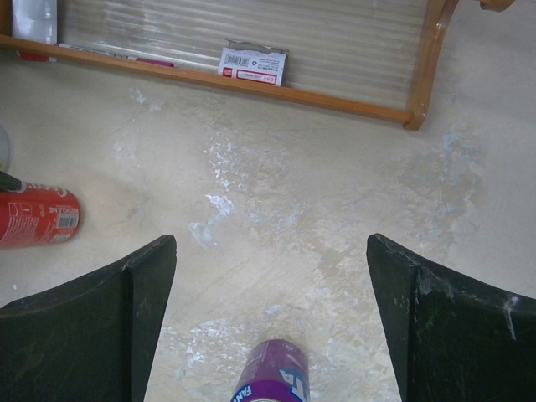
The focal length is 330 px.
How far is it from the fingertips to the can near (x=39, y=215)?
26.7 cm

